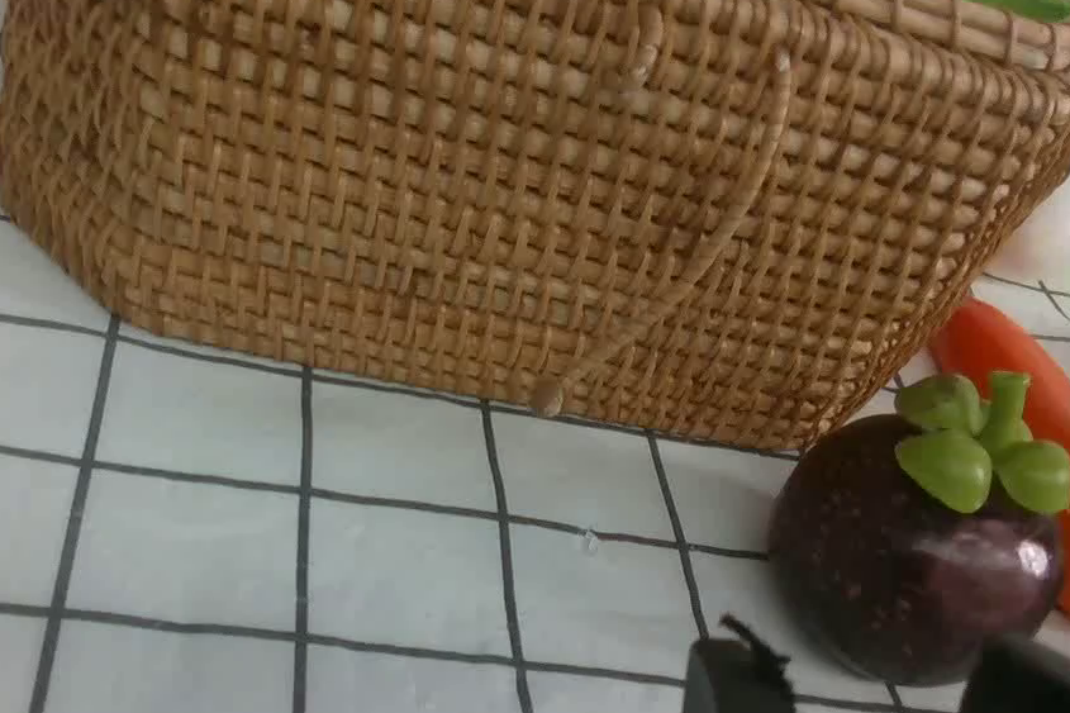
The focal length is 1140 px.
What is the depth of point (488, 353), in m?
0.28
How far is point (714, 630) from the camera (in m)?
0.27
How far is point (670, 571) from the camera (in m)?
0.28
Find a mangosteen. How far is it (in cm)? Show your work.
Pixel: (913, 546)
Endpoints: (798, 614), (1066, 453)
Span in pixels = sqrt((1066 - 798)^2 + (614 - 453)^2) = 313 px
True span ≈ 6.7 cm
Depth = focal length * true span / span in pixels = 1140 * 6.7 / 313 = 24.4 cm
